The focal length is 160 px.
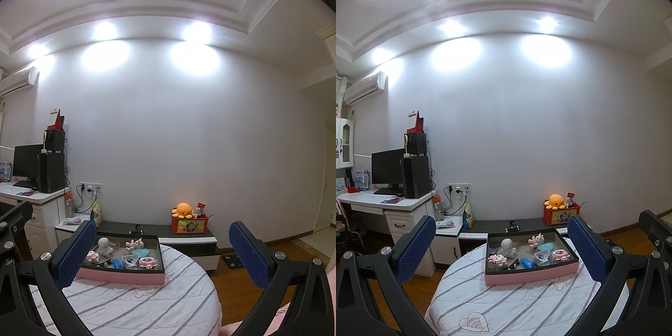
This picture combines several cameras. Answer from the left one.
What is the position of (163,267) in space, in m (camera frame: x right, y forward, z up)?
(-0.010, 0.395, -0.286)

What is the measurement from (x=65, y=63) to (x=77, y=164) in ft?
4.401

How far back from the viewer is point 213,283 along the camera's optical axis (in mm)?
1125

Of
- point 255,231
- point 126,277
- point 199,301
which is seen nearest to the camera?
point 199,301

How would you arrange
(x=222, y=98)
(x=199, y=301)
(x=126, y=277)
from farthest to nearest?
(x=222, y=98) → (x=126, y=277) → (x=199, y=301)

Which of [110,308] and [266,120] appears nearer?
[110,308]

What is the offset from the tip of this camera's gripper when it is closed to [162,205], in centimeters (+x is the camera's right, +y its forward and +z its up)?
(-4.8, 143.6, -32.6)

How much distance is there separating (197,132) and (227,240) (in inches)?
50.25

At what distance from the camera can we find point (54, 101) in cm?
138.8

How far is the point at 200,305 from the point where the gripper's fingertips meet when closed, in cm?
35.9

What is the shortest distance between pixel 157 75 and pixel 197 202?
4.599 feet

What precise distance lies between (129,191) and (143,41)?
176.5 centimetres

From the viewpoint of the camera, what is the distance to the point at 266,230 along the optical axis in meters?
1.716

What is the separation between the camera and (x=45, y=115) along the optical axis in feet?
4.542

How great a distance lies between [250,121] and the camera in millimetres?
1615

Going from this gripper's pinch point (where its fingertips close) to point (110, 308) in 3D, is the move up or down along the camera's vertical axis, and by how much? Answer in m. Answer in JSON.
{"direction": "down", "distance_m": 0.296}

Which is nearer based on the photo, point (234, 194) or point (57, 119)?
point (57, 119)

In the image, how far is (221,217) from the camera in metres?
1.635

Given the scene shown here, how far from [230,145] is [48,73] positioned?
2.425 meters

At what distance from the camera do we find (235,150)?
63.41 inches

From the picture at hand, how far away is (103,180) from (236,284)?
1.640 metres

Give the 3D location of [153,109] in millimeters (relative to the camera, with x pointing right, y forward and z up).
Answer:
(-140, 1504, 585)

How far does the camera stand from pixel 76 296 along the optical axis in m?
0.259

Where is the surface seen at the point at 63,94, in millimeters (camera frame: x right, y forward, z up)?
(-1181, 1395, 861)

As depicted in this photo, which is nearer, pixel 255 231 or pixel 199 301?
pixel 199 301

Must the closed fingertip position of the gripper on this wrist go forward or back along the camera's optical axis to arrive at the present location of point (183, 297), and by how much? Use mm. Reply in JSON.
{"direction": "forward", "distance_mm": 198}

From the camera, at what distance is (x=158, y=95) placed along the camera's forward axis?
1.501m
